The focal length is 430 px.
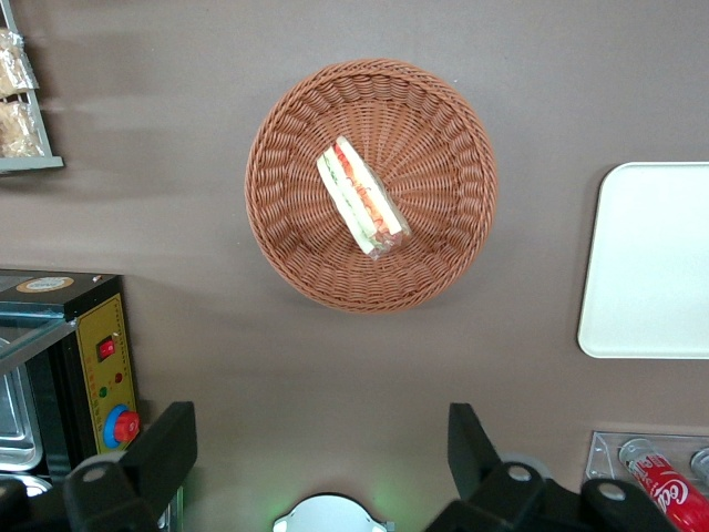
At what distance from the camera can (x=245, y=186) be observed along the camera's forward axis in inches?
19.93

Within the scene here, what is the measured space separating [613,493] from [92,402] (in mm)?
603

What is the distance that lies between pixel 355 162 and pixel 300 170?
0.303ft

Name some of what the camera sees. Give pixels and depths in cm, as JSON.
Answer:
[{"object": "black appliance", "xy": [67, 366], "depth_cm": 49.2}, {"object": "sandwich", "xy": [360, 200], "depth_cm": 45.9}, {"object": "reddish-brown wicker basket", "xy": [443, 145], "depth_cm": 51.9}, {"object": "cream tray", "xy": [653, 262], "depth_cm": 56.3}]

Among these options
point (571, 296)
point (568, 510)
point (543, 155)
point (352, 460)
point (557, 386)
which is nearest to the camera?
point (568, 510)

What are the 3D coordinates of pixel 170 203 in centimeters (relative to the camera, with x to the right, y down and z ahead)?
(-25.0, -9.1, 57.0)

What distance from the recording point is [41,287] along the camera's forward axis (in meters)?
0.54

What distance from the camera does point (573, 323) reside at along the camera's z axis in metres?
0.59

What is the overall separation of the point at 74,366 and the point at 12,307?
9.4 cm

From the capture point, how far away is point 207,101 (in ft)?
1.74

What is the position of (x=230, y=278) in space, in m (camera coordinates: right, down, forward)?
(-0.176, 0.010, 0.597)

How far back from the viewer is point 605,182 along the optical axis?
1.756 feet

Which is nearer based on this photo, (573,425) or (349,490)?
(573,425)

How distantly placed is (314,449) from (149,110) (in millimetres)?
537

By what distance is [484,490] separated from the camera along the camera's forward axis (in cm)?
9.8

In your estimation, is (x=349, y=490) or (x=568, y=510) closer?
(x=568, y=510)

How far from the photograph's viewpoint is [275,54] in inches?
20.19

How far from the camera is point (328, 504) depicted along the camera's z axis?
66.6cm
